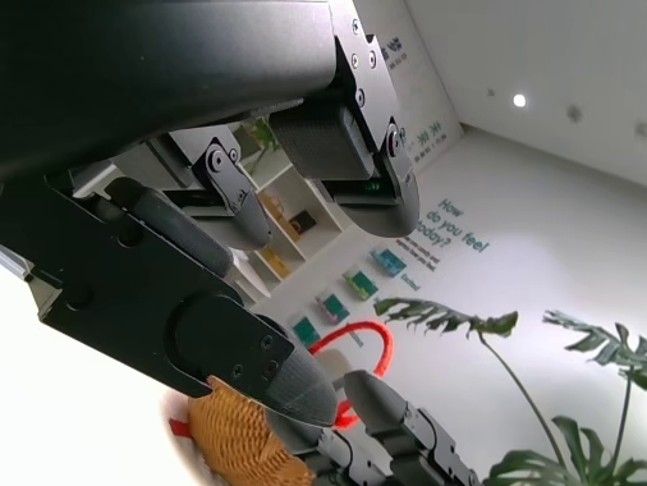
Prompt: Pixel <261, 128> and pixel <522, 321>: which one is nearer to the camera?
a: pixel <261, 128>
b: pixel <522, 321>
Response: b

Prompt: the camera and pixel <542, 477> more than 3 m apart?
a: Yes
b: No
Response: b

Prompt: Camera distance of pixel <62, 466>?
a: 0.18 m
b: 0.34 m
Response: b

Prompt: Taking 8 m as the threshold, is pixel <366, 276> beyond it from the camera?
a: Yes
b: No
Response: b

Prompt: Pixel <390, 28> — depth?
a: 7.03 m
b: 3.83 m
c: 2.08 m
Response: b

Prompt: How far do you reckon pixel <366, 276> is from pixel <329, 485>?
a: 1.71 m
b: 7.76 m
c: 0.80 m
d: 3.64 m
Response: d

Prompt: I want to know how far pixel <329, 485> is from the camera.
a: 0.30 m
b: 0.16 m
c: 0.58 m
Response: a

